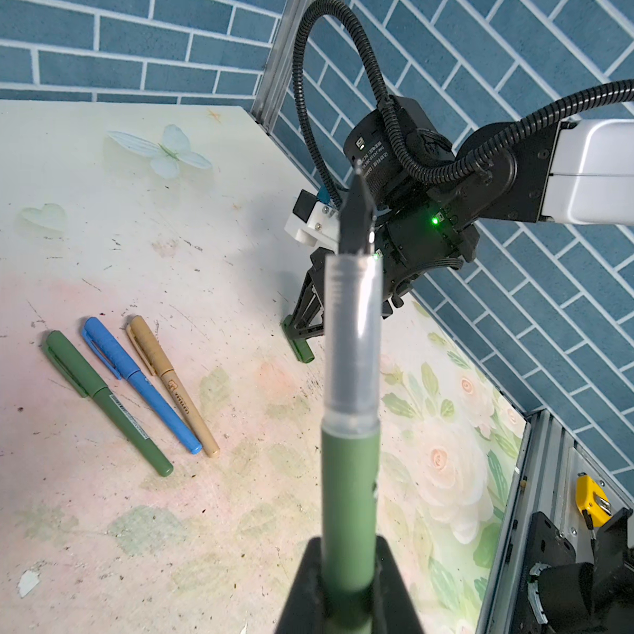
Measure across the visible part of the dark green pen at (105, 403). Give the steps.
Actual span ≈ 13.5 cm
Edges: (47, 336), (167, 474)
Span in the image = sqrt((167 - 47)^2 + (474 - 336)^2) = 183 px
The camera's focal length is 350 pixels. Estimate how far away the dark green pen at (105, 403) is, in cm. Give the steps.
Depth = focal length * actual span / span in the image = 350 * 13.5 / 183 = 25.8 cm
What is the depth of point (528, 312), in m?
0.570
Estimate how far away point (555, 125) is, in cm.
21.2
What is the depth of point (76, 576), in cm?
22.1
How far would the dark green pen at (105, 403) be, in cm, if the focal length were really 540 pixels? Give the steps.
Depth = focal length * actual span / span in the image = 540 * 13.5 / 183 = 39.8 cm
